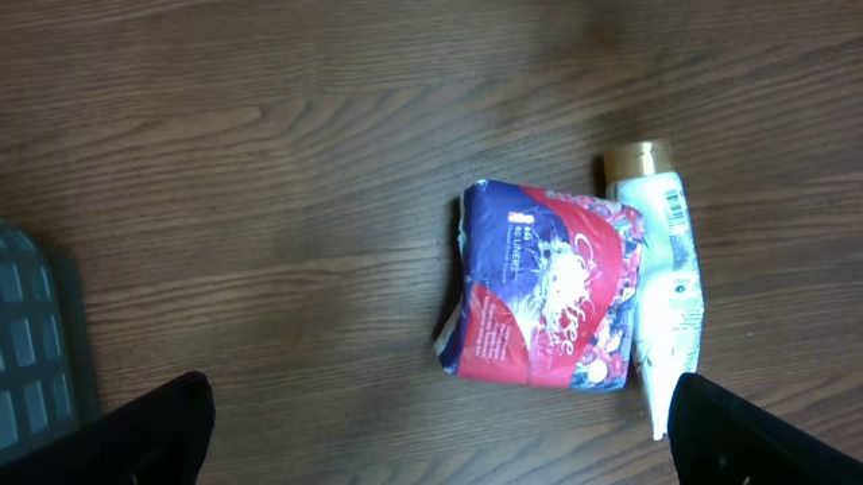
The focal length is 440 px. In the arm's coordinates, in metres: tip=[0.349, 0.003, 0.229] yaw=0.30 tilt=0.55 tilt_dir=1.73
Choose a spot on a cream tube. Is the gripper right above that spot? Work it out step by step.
Cream tube: pixel (645, 187)
Spot straight below the gripper: (406, 315)
Error right in the image: about 0.166 m
Error up in the image: about 0.093 m
Image right, in the arm's axes = (cos(yaw), sin(yaw)) = (cos(0.30), sin(0.30)) = (0.955, 0.296)
Image up, in the arm's axes = (-sin(yaw), cos(yaw)) = (-0.296, 0.955)
Move = error right * image right + error up * image up = 0.166 * (0.955, 0.296) + 0.093 * (-0.296, 0.955) = (0.131, 0.138) m
New position = tip + move = (0.349, 0.003) + (0.131, 0.138) = (0.480, 0.141) m
Distance to move = sqrt(0.131^2 + 0.138^2) = 0.190 m
Lined up (within 0.02 m)? 0.190 >= 0.02, so no
